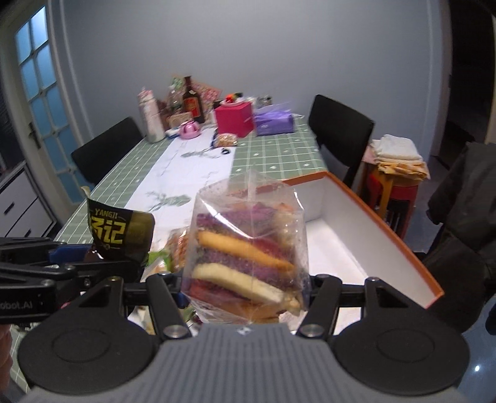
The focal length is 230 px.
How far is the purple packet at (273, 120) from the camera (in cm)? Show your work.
Real size ≈ 14.5 cm
Opposite edges: (254, 122), (293, 118)
Size in pixels = √((293 − 254)² + (122 − 118)²) = 39 px
Depth = focal length × real size ÷ size in pixels = 230 × 14.5 ÷ 39 = 85.5 cm
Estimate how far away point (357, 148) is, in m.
0.624
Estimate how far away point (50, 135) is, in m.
1.299
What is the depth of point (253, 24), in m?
0.813
